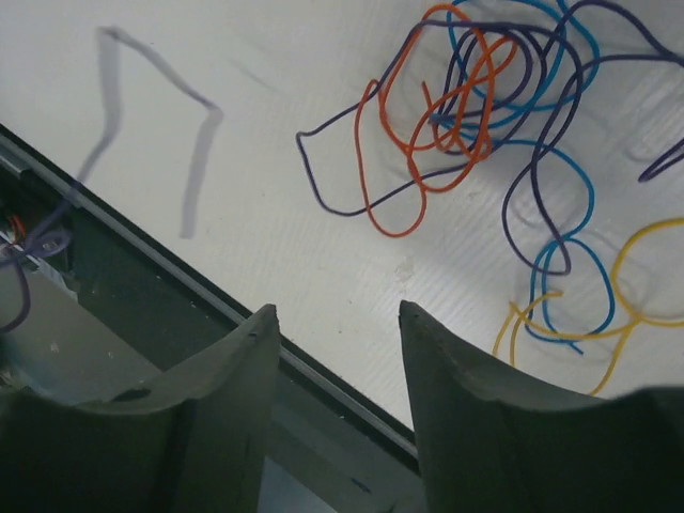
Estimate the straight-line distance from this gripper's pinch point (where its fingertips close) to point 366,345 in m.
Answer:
0.13

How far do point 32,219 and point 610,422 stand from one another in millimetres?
456

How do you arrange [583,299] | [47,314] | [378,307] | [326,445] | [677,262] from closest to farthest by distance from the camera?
1. [677,262]
2. [583,299]
3. [378,307]
4. [326,445]
5. [47,314]

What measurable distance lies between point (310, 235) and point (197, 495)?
0.19 meters

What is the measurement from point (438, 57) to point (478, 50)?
0.02m

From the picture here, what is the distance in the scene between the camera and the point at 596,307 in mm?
190

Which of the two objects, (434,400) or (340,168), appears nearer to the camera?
(434,400)

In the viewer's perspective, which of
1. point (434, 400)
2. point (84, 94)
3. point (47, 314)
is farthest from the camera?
point (47, 314)

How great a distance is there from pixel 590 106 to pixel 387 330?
0.16 meters

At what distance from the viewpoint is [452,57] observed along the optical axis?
168 mm

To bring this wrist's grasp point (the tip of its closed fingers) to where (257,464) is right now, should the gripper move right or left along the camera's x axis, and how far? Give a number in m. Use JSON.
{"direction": "left", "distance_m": 0.020}

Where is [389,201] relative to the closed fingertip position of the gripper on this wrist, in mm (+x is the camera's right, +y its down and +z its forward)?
(26, -47, 64)

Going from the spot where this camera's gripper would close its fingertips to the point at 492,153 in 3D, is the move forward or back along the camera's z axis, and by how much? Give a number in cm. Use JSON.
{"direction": "forward", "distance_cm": 2.9}

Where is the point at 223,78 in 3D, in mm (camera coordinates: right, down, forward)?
(-63, -97, 223)

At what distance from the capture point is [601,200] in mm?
168

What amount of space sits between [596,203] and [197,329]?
0.31 m

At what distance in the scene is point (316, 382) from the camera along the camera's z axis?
32.0cm

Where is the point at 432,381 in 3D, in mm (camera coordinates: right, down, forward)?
(21, 29, 97)

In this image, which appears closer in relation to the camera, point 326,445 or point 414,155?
point 414,155

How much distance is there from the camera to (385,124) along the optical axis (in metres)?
0.19

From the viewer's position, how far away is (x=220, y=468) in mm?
76

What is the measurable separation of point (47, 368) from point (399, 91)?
0.65m

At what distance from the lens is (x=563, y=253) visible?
0.607 feet

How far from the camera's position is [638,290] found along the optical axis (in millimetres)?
178

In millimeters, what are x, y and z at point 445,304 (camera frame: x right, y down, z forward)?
(57, 25, 228)

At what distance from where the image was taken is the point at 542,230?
18.4 centimetres

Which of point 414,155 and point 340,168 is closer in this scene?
point 414,155
